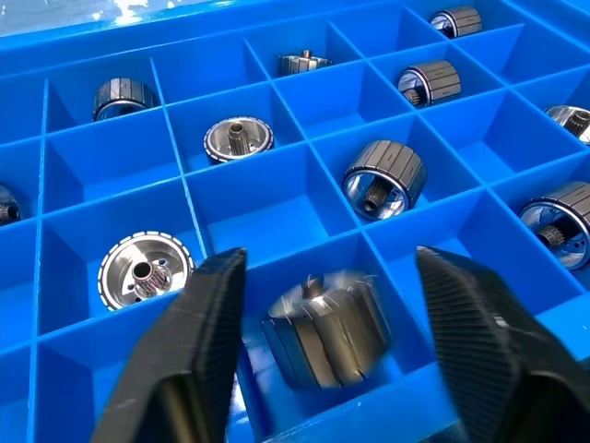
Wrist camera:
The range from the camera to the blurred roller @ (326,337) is 10.0 centimetres.
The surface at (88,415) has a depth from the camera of 11.9 centimetres.
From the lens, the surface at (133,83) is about 18.7 centimetres away.
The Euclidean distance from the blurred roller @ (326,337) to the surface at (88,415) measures 8.5 centimetres.
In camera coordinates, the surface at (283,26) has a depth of 21.1 centimetres.
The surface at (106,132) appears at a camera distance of 16.8 centimetres.
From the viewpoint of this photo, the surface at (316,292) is 10.8 centimetres away.
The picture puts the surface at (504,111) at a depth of 18.3 centimetres.
